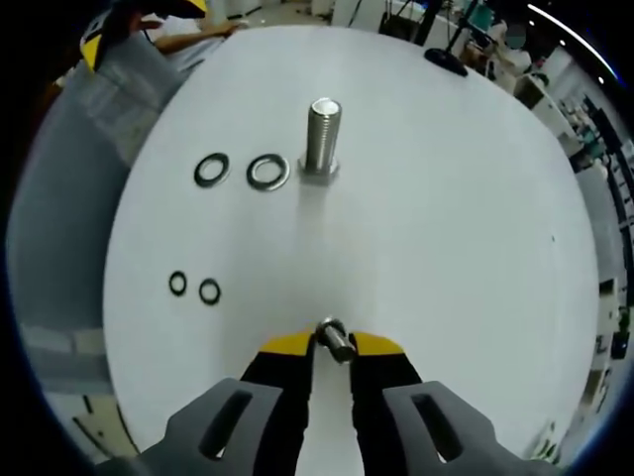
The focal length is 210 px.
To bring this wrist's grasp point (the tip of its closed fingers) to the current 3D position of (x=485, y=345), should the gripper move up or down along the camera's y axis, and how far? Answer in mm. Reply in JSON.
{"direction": "down", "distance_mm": 33}

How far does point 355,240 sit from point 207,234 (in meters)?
0.109

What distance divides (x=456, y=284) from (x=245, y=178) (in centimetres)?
19.1

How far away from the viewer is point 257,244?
5.51 inches

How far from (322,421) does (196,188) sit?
0.675ft

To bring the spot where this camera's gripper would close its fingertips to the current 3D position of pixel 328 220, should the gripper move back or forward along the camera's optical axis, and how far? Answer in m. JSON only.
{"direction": "forward", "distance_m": 0.024}

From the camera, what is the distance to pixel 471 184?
0.175 metres

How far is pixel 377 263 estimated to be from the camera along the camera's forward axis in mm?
144

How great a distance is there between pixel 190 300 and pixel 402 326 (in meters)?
0.153

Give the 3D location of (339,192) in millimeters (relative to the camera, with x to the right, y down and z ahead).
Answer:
(11, -37, 156)

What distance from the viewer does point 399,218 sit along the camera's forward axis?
0.155 m

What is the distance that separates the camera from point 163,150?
0.157 metres

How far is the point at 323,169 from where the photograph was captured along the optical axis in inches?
5.91

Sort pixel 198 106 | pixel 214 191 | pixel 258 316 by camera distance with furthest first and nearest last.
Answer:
pixel 198 106 > pixel 214 191 > pixel 258 316

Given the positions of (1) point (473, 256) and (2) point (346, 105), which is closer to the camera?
(1) point (473, 256)

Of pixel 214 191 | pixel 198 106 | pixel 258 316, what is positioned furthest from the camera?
pixel 198 106

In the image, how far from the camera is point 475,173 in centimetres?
18.1

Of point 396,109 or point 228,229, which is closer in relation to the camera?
point 228,229

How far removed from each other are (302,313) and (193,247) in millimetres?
94

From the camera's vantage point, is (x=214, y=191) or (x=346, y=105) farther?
(x=346, y=105)

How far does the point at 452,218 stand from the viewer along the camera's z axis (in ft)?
0.526

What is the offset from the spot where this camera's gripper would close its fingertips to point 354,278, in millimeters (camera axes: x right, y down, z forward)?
(16, -37, 14)

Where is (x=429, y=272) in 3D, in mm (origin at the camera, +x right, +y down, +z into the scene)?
(80, 23, 145)

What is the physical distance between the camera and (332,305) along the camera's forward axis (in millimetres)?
133

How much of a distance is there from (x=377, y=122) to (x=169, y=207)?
0.692 feet

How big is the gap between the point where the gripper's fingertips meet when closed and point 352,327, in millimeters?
15

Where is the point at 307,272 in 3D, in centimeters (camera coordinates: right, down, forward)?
(-1.2, 2.0, 13.8)
